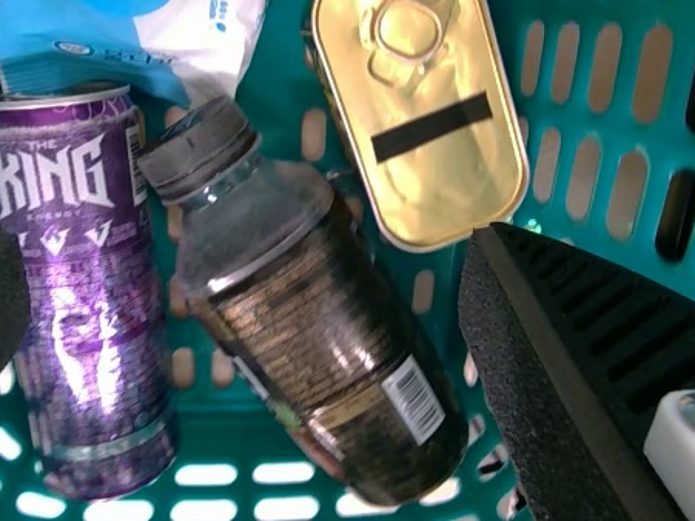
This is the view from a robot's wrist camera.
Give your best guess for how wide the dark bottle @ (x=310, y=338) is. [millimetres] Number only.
57

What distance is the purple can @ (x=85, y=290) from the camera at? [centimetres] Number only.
20.2

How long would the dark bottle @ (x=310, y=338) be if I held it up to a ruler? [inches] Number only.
6.4

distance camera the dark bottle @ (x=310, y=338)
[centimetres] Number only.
19.6

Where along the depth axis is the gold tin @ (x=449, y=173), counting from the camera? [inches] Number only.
8.1

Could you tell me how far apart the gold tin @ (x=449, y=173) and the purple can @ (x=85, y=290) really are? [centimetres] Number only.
13.0

